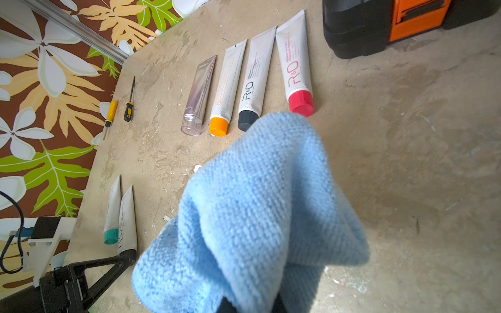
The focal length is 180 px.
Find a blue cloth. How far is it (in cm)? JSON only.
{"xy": [267, 222], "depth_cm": 6.4}
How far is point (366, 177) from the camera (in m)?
0.18
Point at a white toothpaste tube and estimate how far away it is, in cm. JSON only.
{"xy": [291, 33], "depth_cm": 25.1}
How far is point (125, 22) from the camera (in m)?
0.58
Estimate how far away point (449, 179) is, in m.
0.14
